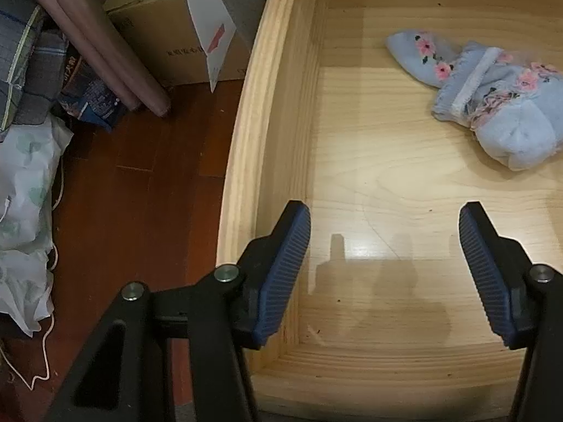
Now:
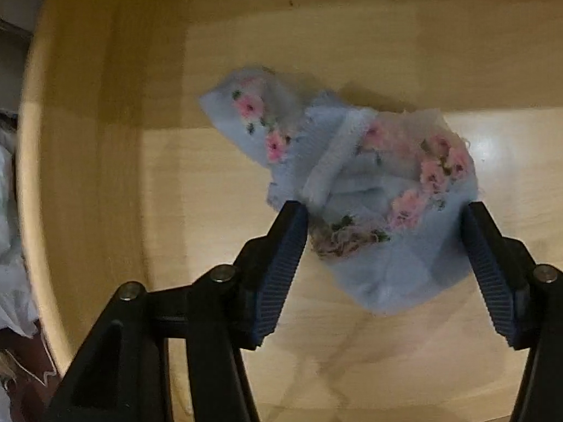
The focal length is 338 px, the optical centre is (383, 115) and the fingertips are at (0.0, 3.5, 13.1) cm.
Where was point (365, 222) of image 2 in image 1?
[504, 89]
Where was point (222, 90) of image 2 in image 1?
[406, 32]
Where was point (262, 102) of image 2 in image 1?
[434, 45]
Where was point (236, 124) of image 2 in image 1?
[414, 57]
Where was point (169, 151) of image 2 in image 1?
[350, 82]
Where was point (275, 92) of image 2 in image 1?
[439, 44]
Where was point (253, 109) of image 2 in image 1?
[428, 47]
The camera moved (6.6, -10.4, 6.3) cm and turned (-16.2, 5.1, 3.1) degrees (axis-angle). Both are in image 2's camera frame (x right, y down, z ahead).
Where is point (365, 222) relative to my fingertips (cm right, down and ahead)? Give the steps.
Match in image 1: (504, 89)
Lens distortion: small
Corrected for the turn = (504, 89) rotated by (16.2, -5.1, -3.1) degrees = (473, -16)
Parallax in y = -16 - 222 = -238 px
Pixels from centre = -16 - 115 = -131 px
Depth = (focal length * move down - pixels from centre * move ahead) / parallax = (338 * (-10.4) - (-131) * 6.3) / (-238) = (-3515.2 - (-825.3)) / (-238) = -2689.9 / (-238) = 11.3 cm
Right of the camera = (x - centre x) * depth / focal length = (365 - 383) * 11.3 / 338 = -0.6 cm
Down from the camera = (y - centre y) * depth / focal length = (222 - 115) * 11.3 / 338 = 3.6 cm
Offset = (right, down, depth) - fingertips = (-0.6, 3.6, 11.3) - (0.0, 3.5, 13.1) = (-0.6, 0.1, -1.8) cm
Between the fingers? yes
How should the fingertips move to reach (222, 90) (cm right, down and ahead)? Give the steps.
Match in image 1: (406, 32)
Lens distortion: significant, but it mostly cancels in the depth
Corrected for the turn = (406, 32) rotated by (16.2, -5.1, -3.1) degrees = (369, -80)
Parallax in y = -80 - 90 = -170 px
Pixels from centre = -80 - 115 = -195 px
Depth = (focal length * move down - pixels from centre * move ahead) / parallax = (338 * (-10.4) - (-195) * 6.3) / (-170) = (-3515.2 - (-1228.5)) / (-170) = -2286.7 / (-170) = 13.5 cm
Right of the camera: about -7.0 cm
Down from the camera: about -1.1 cm
Offset = (right, down, depth) - fingertips = (-7.0, -1.1, 13.5) - (0.0, 3.5, 13.1) = (-7.0, -4.6, 0.4) cm
Between the fingers? no
